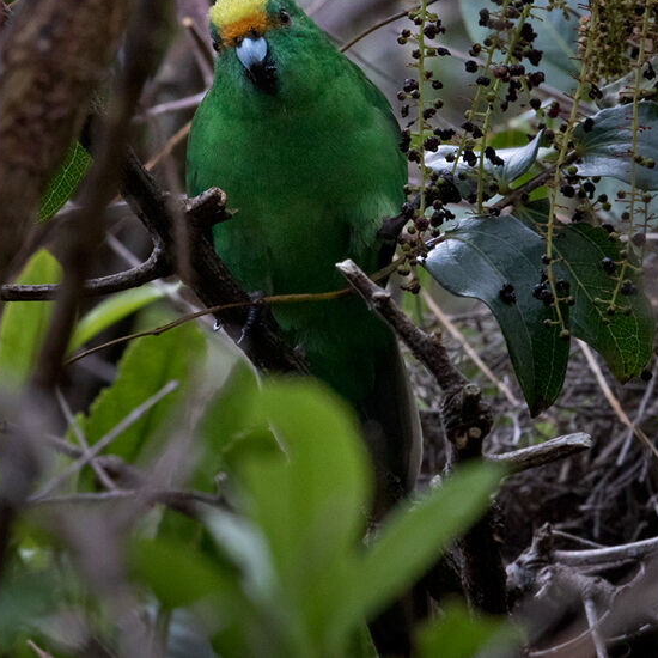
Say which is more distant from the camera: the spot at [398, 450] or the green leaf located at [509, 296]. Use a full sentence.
Checking the spot at [398, 450] against the green leaf located at [509, 296], the farther from the camera turns out to be the spot at [398, 450].
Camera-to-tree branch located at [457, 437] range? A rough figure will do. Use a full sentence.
The distance between the lens and the tree branch located at [457, 437] is 66 cm.
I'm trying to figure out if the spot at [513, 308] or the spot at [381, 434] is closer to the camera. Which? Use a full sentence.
Between the spot at [513, 308] and the spot at [381, 434], the one closer to the camera is the spot at [513, 308].
